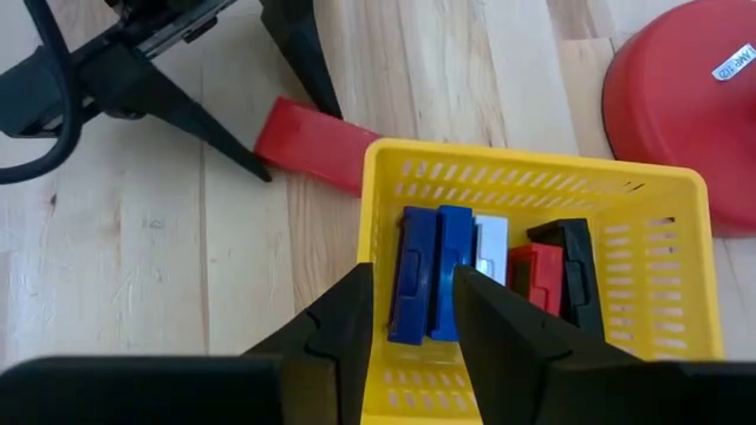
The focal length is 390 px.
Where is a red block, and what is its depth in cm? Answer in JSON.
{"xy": [313, 145], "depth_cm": 20.3}
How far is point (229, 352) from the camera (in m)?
0.194
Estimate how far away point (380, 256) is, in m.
0.205
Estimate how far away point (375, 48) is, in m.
0.234
